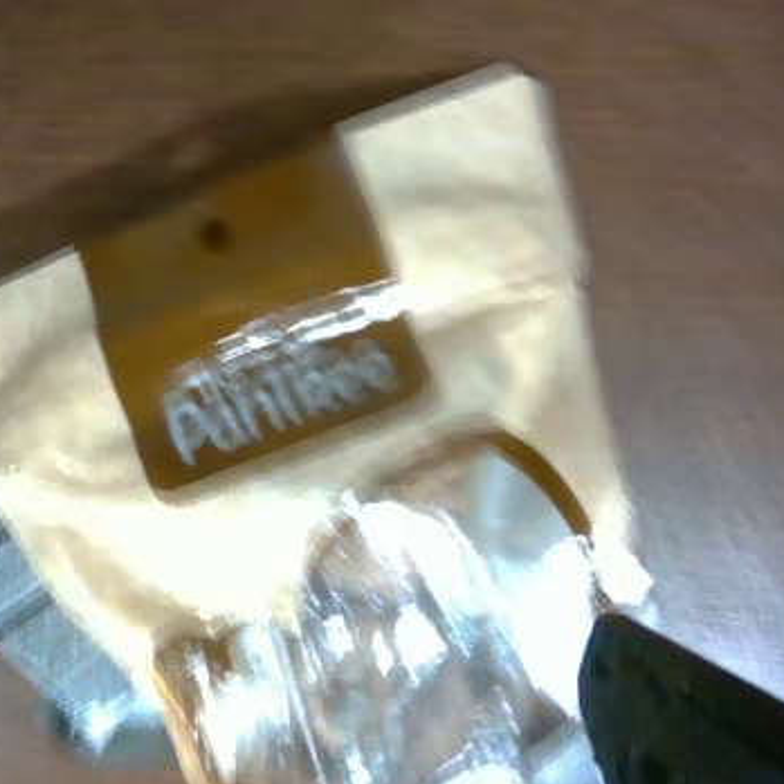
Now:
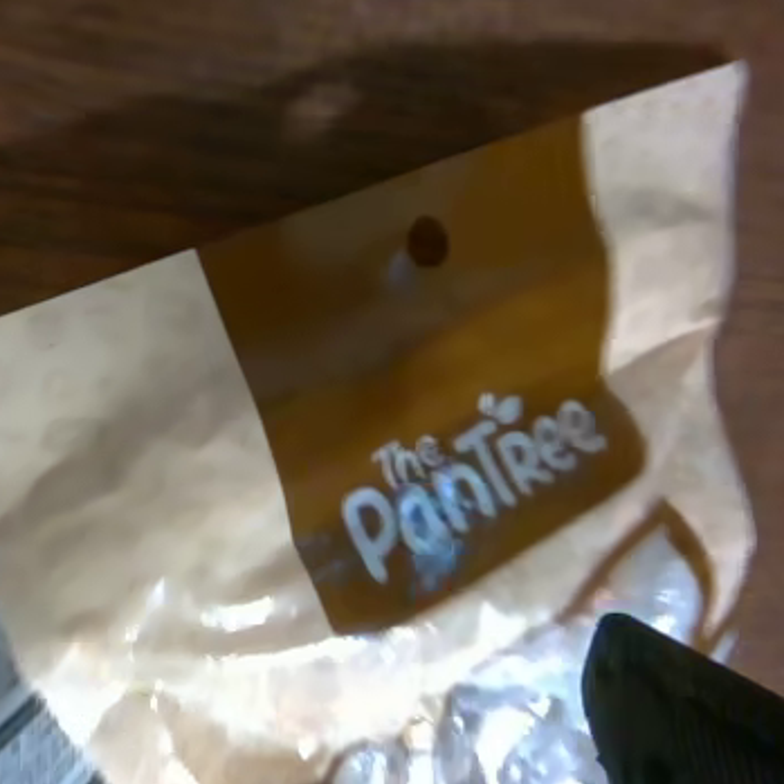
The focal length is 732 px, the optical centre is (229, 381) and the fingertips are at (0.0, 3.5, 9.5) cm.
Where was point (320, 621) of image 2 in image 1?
[143, 484]
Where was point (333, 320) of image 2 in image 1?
[162, 292]
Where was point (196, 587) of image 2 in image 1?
[69, 451]
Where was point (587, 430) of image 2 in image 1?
[386, 376]
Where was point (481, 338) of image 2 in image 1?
[269, 302]
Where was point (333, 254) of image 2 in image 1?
[154, 249]
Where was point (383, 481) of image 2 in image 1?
[201, 399]
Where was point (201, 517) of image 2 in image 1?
[70, 407]
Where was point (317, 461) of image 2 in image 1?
[141, 376]
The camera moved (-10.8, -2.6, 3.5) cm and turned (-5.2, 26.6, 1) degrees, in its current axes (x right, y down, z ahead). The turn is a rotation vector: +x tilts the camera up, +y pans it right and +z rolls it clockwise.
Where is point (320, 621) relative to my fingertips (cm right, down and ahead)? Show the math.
In image 1: (143, 484)
Lens distortion: small
Without the rotation = (143, 484) rotated by (5.2, -26.6, -1) degrees = (-247, 434)
Shift in x = -247 - 320 = -567 px
Pixels from centre = -247 - 229 = -476 px
Depth = (focal length * move right - pixels from centre * move ahead) / shift = (732 * (-10.8) - (-476) * 3.5) / (-567) = (-7905.6 - (-1666)) / (-567) = -6239.6 / (-567) = 11.0 cm
Right of the camera = (x - centre x) * depth / focal length = (320 - 229) * 11.0 / 732 = 1.4 cm
Down from the camera = (y - centre y) * depth / focal length = (621 - 381) * 11.0 / 732 = 3.6 cm
Offset = (right, down, depth) - fingertips = (1.4, 3.6, 11.0) - (0.0, 3.5, 9.5) = (1.4, 0.1, 1.5) cm
Between the fingers? maybe
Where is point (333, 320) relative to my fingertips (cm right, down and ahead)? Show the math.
In image 1: (162, 292)
Lens distortion: small
Without the rotation = (162, 292) rotated by (5.2, -26.6, -1) degrees = (-233, 205)
Shift in x = -233 - 333 = -566 px
Pixels from centre = -233 - 229 = -462 px
Depth = (focal length * move right - pixels from centre * move ahead) / shift = (732 * (-10.8) - (-462) * 3.5) / (-566) = (-7905.6 - (-1617)) / (-566) = -6288.6 / (-566) = 11.1 cm
Right of the camera = (x - centre x) * depth / focal length = (333 - 229) * 11.1 / 732 = 1.6 cm
Down from the camera = (y - centre y) * depth / focal length = (320 - 381) * 11.1 / 732 = -0.9 cm
Offset = (right, down, depth) - fingertips = (1.6, -0.9, 11.1) - (0.0, 3.5, 9.5) = (1.6, -4.4, 1.6) cm
Between the fingers? no
